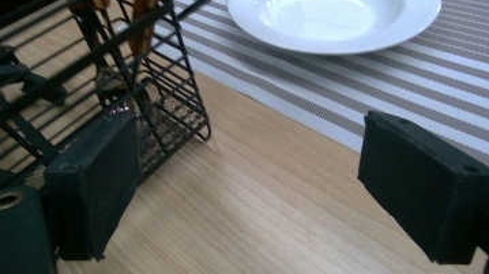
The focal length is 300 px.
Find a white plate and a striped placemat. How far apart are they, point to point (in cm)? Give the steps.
White plate: at (322, 3), depth ≈ 35.2 cm
Striped placemat: at (436, 81), depth ≈ 25.8 cm
Gap across the image ≈ 12.3 cm
Depth gap = 35.2 - 25.8 = 9.4 cm
Total distance = sqrt(gap across the image^2 + depth gap^2) = sqrt(12.3^2 + 9.4^2) = 15.5 cm
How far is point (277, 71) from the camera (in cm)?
29.5
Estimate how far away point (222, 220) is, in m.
0.205
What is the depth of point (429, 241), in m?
0.071
